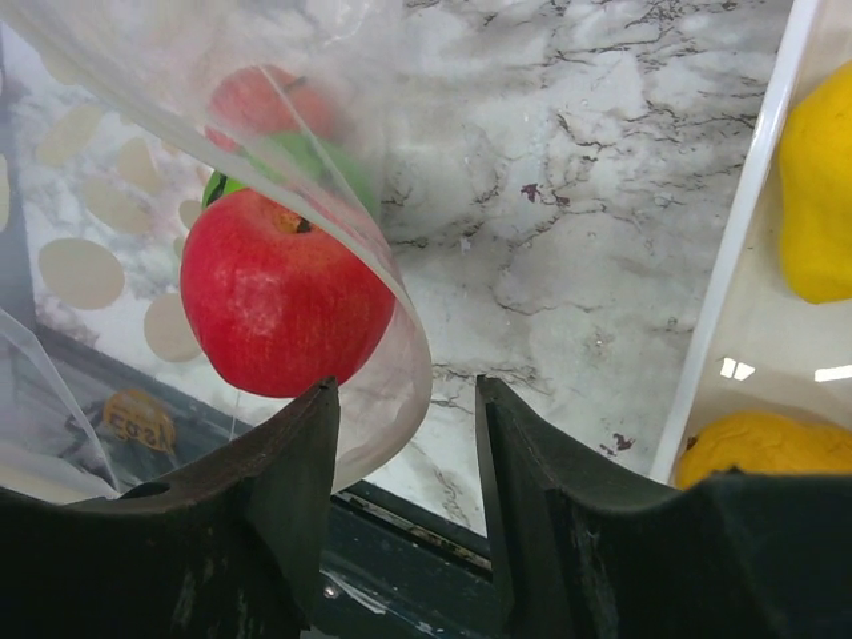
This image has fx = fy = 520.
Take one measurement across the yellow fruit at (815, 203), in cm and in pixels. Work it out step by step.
Physical size ~ 7.5 cm
Edges: (815, 91), (815, 302)
Size in pixels = 302 - 91 = 211 px
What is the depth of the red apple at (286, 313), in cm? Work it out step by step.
Physical size ~ 7.2 cm
Edges: (186, 246), (363, 364)
Size in pixels = sqrt((363 - 186)**2 + (364 - 246)**2) = 213 px
Depth = focal length * physical size / size in pixels = 520 * 7.2 / 213 = 17.6 cm
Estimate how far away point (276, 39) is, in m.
0.318
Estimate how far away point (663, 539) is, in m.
0.040
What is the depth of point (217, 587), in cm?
6.6
